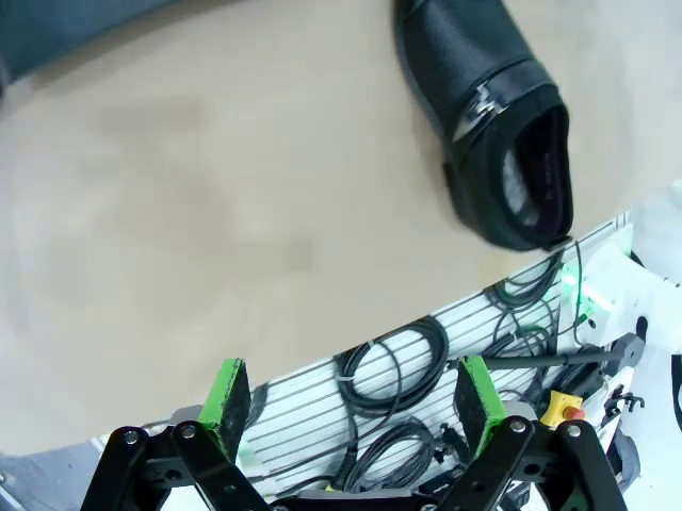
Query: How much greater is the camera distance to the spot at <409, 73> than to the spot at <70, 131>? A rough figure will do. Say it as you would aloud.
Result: six centimetres
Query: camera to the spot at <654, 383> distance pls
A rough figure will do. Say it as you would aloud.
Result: one hundred forty-five centimetres
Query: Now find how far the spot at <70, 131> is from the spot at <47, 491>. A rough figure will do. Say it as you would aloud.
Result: two hundred fifteen centimetres
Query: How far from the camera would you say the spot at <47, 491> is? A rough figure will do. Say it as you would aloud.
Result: one hundred twenty-nine centimetres
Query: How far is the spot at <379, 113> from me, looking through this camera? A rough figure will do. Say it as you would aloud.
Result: twenty-eight centimetres
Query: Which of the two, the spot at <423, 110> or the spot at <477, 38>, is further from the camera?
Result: the spot at <423, 110>
